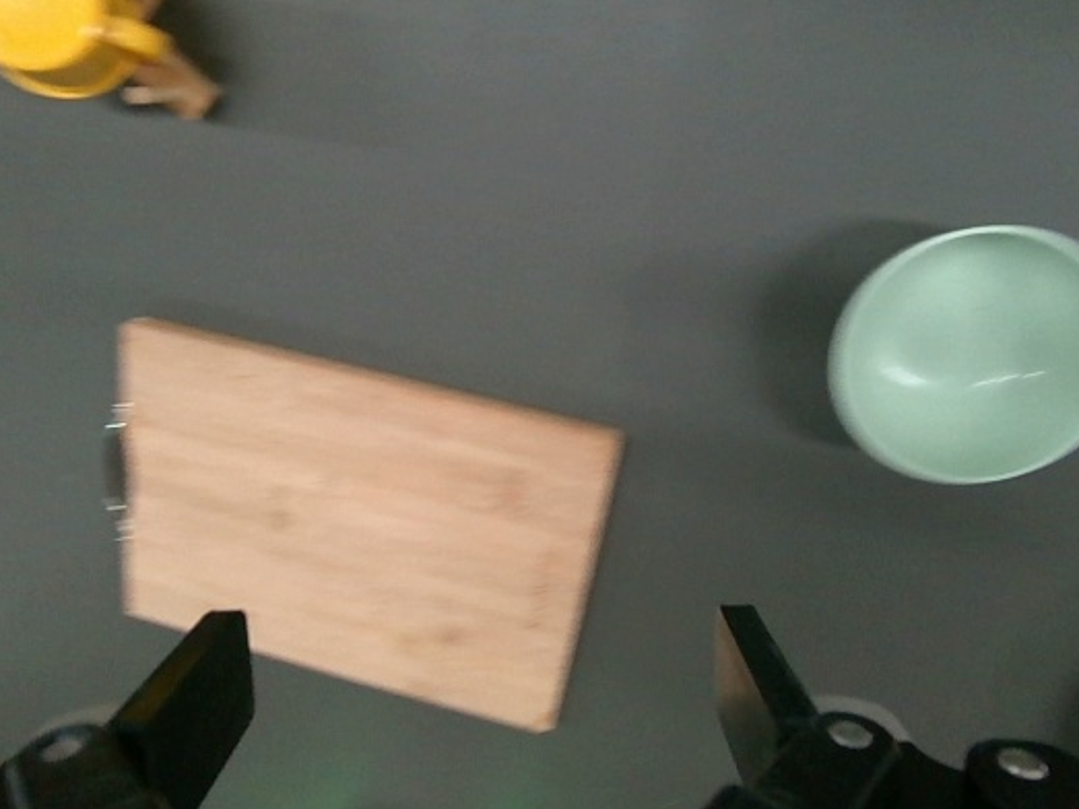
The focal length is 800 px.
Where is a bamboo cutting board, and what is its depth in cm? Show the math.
Position in the image: (399, 529)
Edges: (129, 472), (588, 583)
Size in pixels = √((588 - 129)² + (583 - 472)²) = 472 px
Actual size ≈ 33.0 cm
Distance = focal length · actual size / size in pixels = 800 · 33.0 / 472 = 55.9 cm
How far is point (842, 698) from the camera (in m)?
0.529
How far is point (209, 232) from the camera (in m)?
0.505
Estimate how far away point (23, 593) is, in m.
0.635
